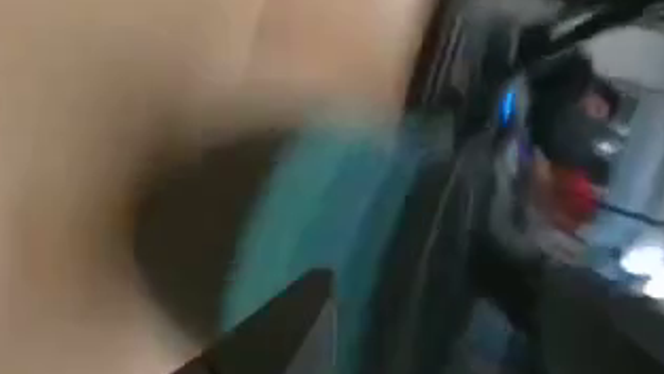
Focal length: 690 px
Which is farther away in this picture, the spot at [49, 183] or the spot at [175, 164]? The spot at [175, 164]
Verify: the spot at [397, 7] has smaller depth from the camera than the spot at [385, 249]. No
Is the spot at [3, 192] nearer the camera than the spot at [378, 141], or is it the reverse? The spot at [3, 192]
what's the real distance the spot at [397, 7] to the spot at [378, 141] 0.352 m
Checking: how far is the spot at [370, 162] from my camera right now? 0.293 m
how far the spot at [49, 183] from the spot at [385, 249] 0.134 m
